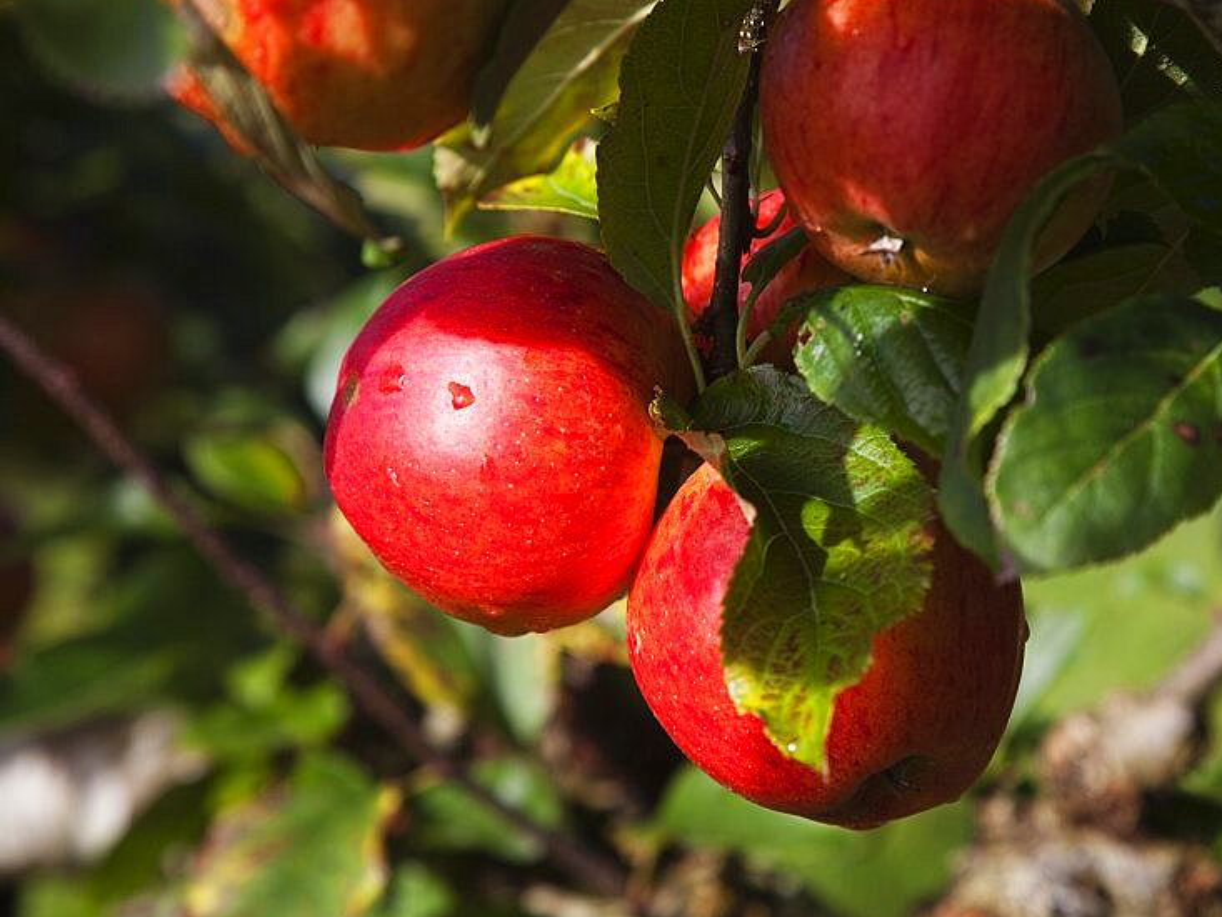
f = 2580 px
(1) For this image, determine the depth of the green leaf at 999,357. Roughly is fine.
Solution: 0.42 metres or so.
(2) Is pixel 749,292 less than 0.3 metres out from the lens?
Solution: no
